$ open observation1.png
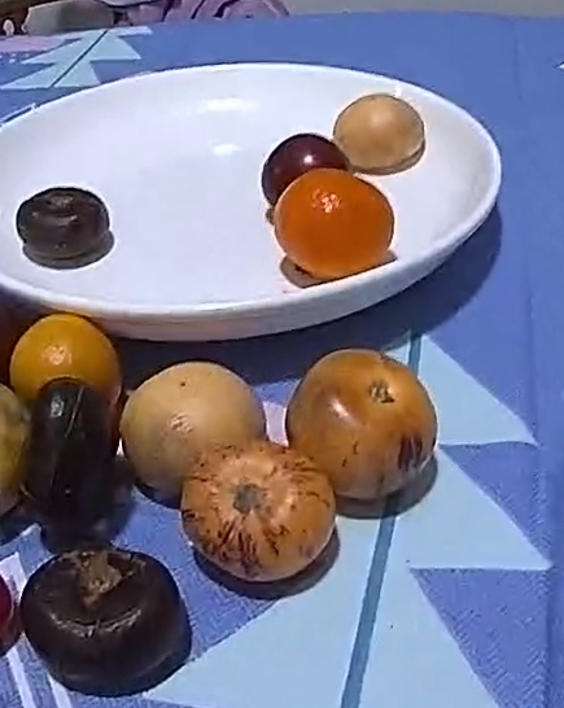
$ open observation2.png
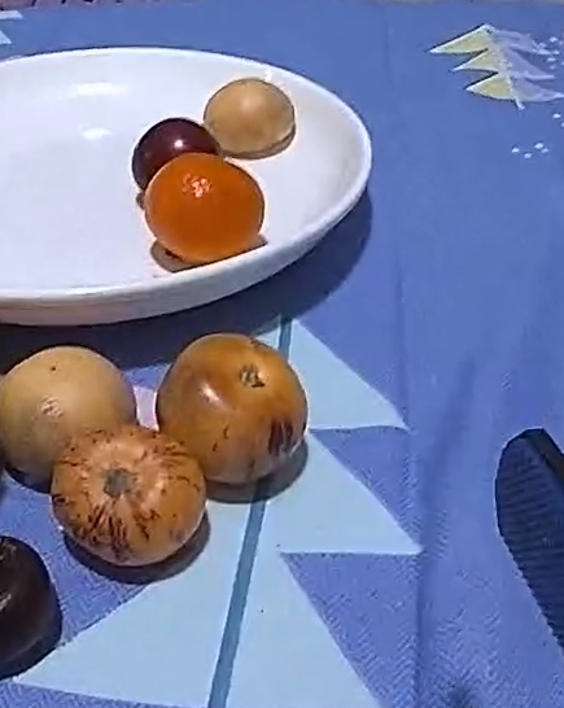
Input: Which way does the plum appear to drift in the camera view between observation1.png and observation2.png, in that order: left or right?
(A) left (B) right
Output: (A)
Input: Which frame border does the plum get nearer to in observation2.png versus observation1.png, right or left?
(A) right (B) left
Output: (B)
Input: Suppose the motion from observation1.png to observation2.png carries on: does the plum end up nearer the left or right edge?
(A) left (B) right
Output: (A)
